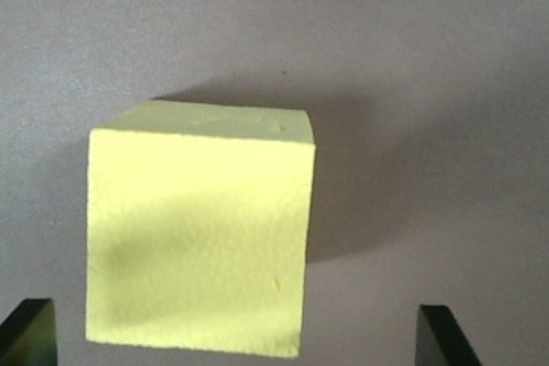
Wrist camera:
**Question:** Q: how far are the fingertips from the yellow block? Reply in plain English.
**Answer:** The fingertips are 4.1 cm from the yellow block.

